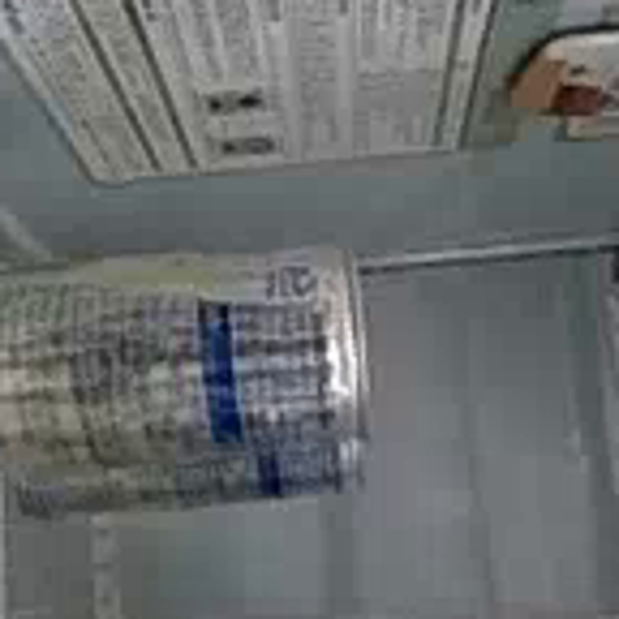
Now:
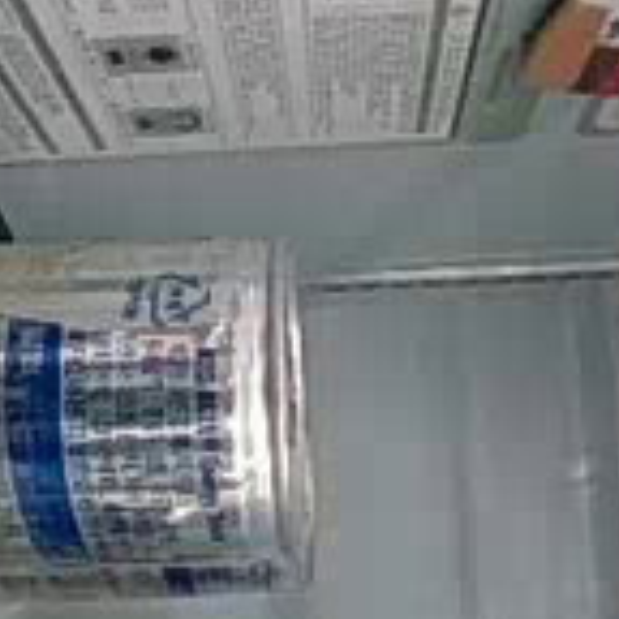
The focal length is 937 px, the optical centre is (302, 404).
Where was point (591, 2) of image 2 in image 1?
[553, 56]
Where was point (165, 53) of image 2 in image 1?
[251, 101]
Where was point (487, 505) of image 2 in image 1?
[496, 444]
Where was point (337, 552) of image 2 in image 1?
[374, 488]
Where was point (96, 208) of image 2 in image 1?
[182, 213]
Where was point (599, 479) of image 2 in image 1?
[588, 419]
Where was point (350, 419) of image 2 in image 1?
[380, 378]
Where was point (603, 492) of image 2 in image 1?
[591, 429]
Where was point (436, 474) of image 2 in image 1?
[453, 421]
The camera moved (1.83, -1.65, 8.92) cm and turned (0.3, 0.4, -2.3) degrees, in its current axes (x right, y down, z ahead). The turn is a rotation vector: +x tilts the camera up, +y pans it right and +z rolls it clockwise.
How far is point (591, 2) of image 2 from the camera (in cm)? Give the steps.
Same point in image 1: (553, 56)
Lens distortion: small
Corrected for the turn = (553, 56) rotated by (-0.3, -0.4, 2.3) degrees = (559, 72)
Disparity in y = 72 - 2 = 70 px
Pixels from centre = 72 - 404 = -332 px
Depth = (focal length * move down - pixels from centre * move ahead) / disparity = (937 * (-1.65) - (-332) * 8.92) / 70 = (-1546.05 - (-2961.44)) / 70 = 1415.39 / 70 = 20.2 cm
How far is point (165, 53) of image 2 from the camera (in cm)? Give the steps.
Same point in image 1: (251, 101)
Lens distortion: small
Corrected for the turn = (251, 101) rotated by (-0.3, -0.4, 2.3) degrees = (257, 104)
Disparity in x = 257 - 165 = 92 px
Pixels from centre = 257 - 302 = -45 px
Depth = (focal length * move right - pixels from centre * move ahead) / disparity = (937 * 1.83 - (-45) * 8.92) / 92 = (1714.71 - (-401.4)) / 92 = 2116.11 / 92 = 23.0 cm
